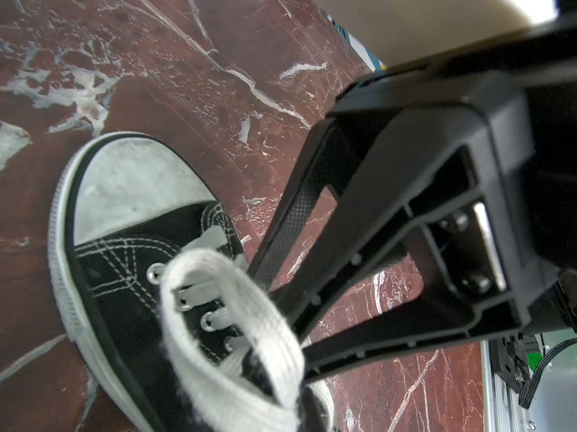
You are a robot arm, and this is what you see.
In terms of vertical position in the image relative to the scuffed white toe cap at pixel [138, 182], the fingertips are further down.
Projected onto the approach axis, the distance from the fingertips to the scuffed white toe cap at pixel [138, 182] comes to 7.1 centimetres.
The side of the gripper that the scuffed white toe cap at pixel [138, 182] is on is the left.
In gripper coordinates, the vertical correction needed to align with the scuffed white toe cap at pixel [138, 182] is 5.2 centimetres up.
